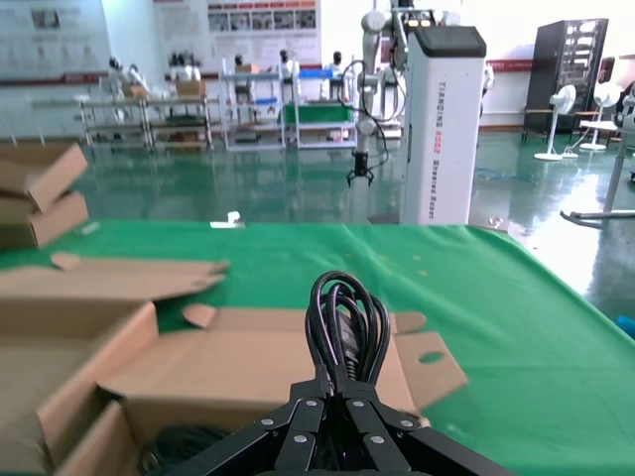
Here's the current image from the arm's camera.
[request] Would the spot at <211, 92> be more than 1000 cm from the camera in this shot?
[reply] no
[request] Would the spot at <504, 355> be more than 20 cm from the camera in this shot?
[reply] yes
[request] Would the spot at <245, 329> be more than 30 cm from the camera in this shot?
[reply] yes
